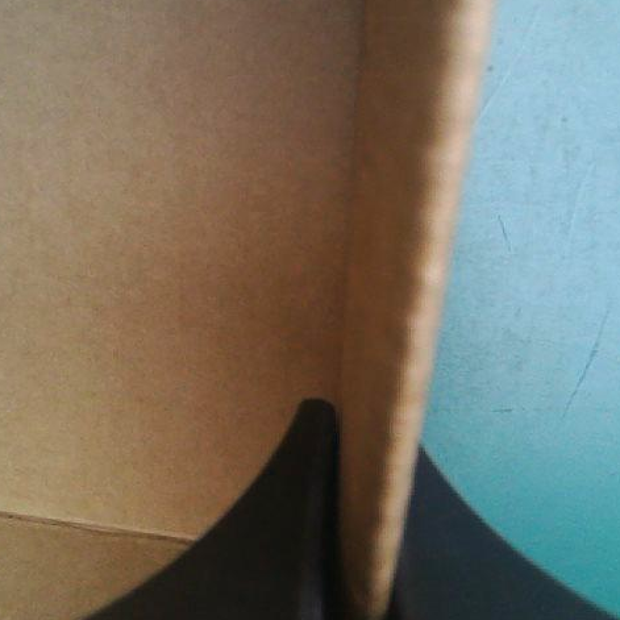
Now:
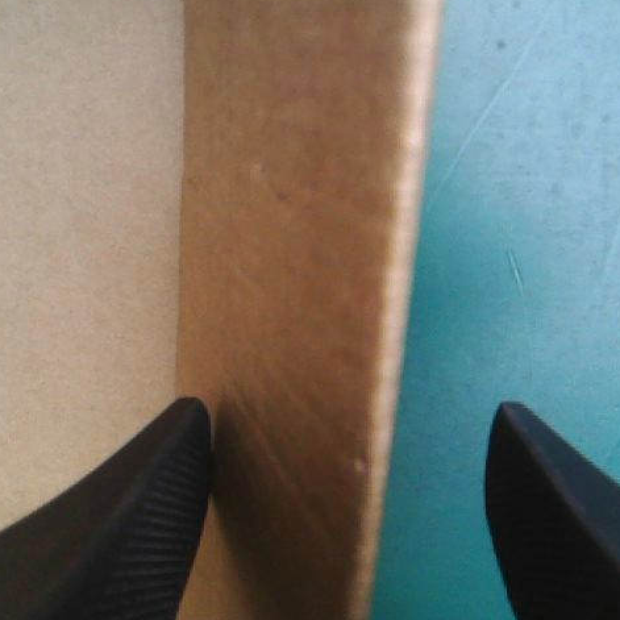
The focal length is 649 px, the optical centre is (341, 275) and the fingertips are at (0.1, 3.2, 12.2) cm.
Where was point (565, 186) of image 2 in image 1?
[539, 167]
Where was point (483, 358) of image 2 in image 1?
[484, 300]
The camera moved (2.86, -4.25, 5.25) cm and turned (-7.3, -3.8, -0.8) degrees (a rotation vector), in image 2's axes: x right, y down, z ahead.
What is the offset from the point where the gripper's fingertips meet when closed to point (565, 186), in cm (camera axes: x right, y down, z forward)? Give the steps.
Match in image 1: (539, 167)
Lens distortion: small
Without the rotation = (539, 167) rotated by (7.3, 3.8, 0.8) degrees = (596, 79)
Shift in y = 79 − 186 = -107 px
Pixels from centre = 79 − 275 = -196 px
Depth = (focal length × move down − pixels from centre × move ahead) / shift = (649 × (-4.25) − (-196) × 5.25) / (-107) = (-2758.25 − (-1029)) / (-107) = -1729.25 / (-107) = 16.2 cm
Right of the camera = (x − centre x) × depth / focal length = (565 − 341) × 16.2 / 649 = 5.6 cm
Down from the camera = (y − centre y) × depth / focal length = (186 − 275) × 16.2 / 649 = -2.2 cm
Offset = (right, down, depth) − fingertips = (5.6, -2.2, 16.2) − (0.1, 3.2, 12.2) = (5.5, -5.4, 4.0) cm
Between the fingers? no
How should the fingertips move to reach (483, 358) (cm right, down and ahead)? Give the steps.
Match in image 1: (484, 300)
Lens distortion: small
Without the rotation = (484, 300) rotated by (7.3, 3.8, 0.8) degrees = (531, 219)
Shift in y = 219 − 358 = -139 px
Pixels from centre = 219 − 275 = -56 px
Depth = (focal length × move down − pixels from centre × move ahead) / shift = (649 × (-4.25) − (-56) × 5.25) / (-139) = (-2758.25 − (-294)) / (-139) = -2464.25 / (-139) = 17.7 cm
Right of the camera = (x − centre x) × depth / focal length = (483 − 341) × 17.7 / 649 = 3.9 cm
Down from the camera = (y − centre y) × depth / focal length = (358 − 275) × 17.7 / 649 = 2.3 cm
Offset = (right, down, depth) − fingertips = (3.9, 2.3, 17.7) − (0.1, 3.2, 12.2) = (3.8, -0.9, 5.5) cm
Between the fingers? no
